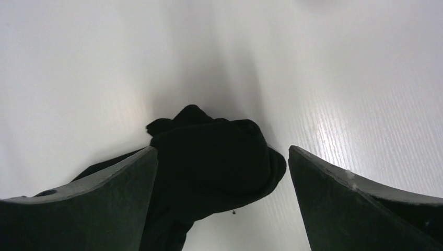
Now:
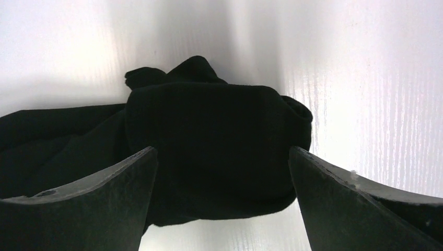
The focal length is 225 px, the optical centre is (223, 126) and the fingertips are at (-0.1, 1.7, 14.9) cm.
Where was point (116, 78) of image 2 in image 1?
[142, 132]
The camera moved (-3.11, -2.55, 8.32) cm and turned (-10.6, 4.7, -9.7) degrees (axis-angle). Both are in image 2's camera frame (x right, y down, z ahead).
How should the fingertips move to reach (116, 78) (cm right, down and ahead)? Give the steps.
In image 1: (142, 132)
Lens distortion: small
Without the rotation = (142, 132) rotated by (10.6, -4.7, 9.7) degrees = (123, 74)
Disparity in x = 123 - 116 = 7 px, too small to triangulate
Depth by eye ≈ 22.6 cm
Right of the camera = (x - centre x) * depth / focal length = (116 - 223) * 22.6 / 225 = -10.7 cm
Down from the camera = (y - centre y) * depth / focal length = (78 - 126) * 22.6 / 225 = -4.8 cm
Offset = (right, down, depth) - fingertips = (-10.7, -4.8, 22.6) - (-0.1, 1.7, 14.9) = (-10.6, -6.5, 7.7) cm
Would closing now pinch that exact spot? no
